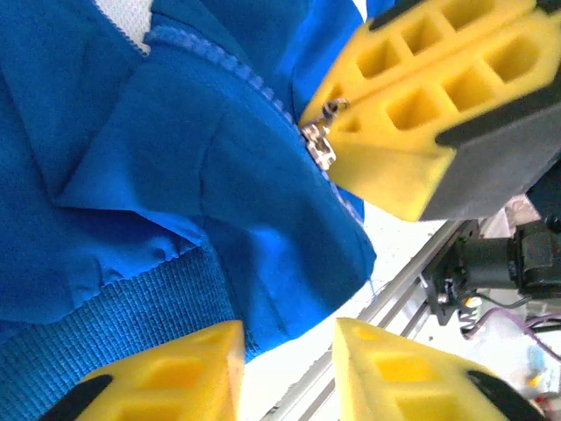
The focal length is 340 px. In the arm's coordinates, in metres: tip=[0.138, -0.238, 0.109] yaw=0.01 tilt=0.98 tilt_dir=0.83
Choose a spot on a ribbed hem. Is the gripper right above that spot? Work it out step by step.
Ribbed hem: pixel (138, 313)
Going straight down, the gripper lands at: (200, 322)
Offset right in the image ≈ -0.019 m
Offset up in the image ≈ 0.004 m
Image right, in the arm's axes = (cos(yaw), sin(yaw)) = (cos(0.01), sin(0.01)) = (1.000, 0.010)
Image up, in the arm's axes = (-sin(yaw), cos(yaw)) = (-0.010, 1.000)
Move = offset right × image right + offset up × image up = -0.019 × (1.000, 0.010) + 0.004 × (-0.010, 1.000) = (-0.019, 0.004) m
New position = tip + move = (0.138, -0.238) + (-0.019, 0.004) = (0.119, -0.234) m
Length of the move = √((-0.019)² + 0.004²) = 0.019 m
Lined up (within 0.02 m)? 0.019 < 0.02, so yes
